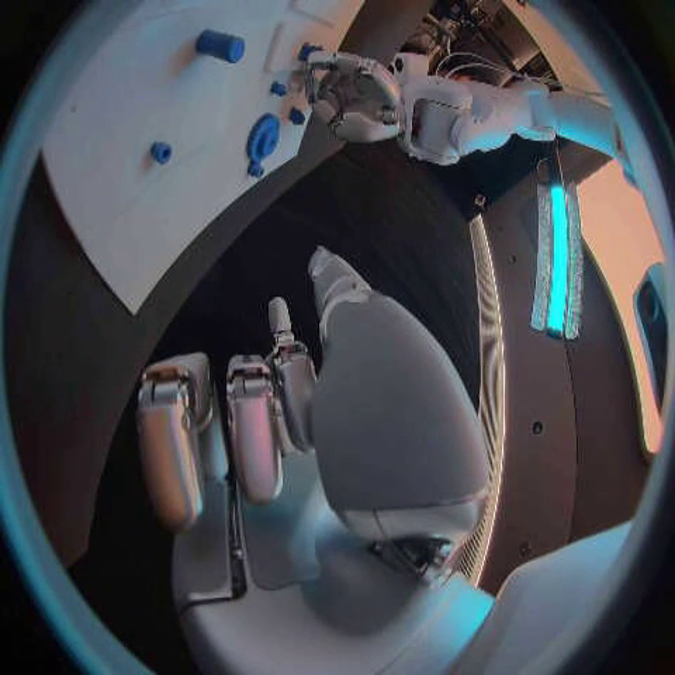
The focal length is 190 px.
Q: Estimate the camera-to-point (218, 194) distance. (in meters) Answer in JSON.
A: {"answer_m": 0.207}
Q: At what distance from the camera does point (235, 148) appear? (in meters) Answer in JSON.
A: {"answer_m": 0.176}
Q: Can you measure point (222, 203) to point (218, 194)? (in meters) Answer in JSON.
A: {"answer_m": 0.022}
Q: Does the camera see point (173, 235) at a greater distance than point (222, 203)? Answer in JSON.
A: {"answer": false}
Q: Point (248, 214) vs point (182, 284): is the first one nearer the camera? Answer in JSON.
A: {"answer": false}
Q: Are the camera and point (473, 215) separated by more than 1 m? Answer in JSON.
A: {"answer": true}
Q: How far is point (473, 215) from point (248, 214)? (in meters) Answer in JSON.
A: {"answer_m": 3.024}
